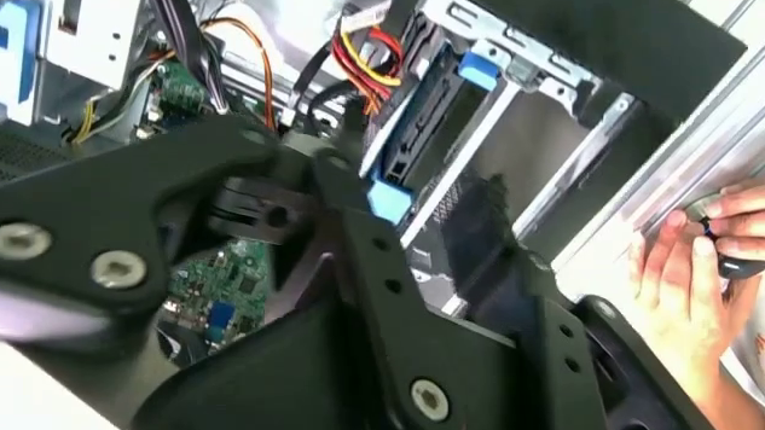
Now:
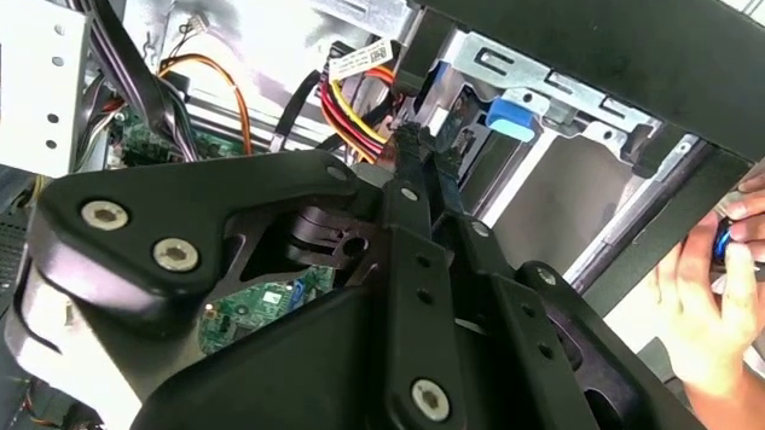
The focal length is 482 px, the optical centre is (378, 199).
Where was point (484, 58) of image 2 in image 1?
[453, 11]
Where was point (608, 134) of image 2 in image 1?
[560, 91]
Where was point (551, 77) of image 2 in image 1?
[508, 32]
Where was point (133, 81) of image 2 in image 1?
[179, 21]
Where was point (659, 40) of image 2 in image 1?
[594, 6]
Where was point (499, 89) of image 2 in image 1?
[468, 41]
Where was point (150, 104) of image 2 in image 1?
[190, 42]
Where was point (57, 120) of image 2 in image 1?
[119, 37]
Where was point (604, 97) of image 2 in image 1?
[552, 53]
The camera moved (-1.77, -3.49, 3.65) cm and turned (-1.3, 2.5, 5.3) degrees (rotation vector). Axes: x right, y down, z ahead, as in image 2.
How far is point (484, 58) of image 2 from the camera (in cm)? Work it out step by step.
Match in image 1: (453, 11)
Lens distortion: small
Without the rotation = (453, 11) rotated by (1.3, -2.5, -5.3) degrees = (414, -6)
Shift in x = 414 - 484 = -70 px
Pixels from centre = 414 - 378 = 36 px
Depth = (focal length * move right - pixels from centre * move ahead) / shift = (482 * (-1.77) - 36 * 3.65) / (-70) = (-853.14 - 131.4) / (-70) = -984.54 / (-70) = 14.1 cm
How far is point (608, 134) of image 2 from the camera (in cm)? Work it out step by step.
Match in image 1: (560, 91)
Lens distortion: small
Without the rotation = (560, 91) rotated by (1.3, -2.5, -5.3) degrees = (526, 66)
Shift in x = 526 - 608 = -82 px
Pixels from centre = 526 - 378 = 148 px
Depth = (focal length * move right - pixels from centre * move ahead) / shift = (482 * (-1.77) - 148 * 3.65) / (-82) = (-853.14 - 540.2) / (-82) = -1393.34 / (-82) = 17.0 cm
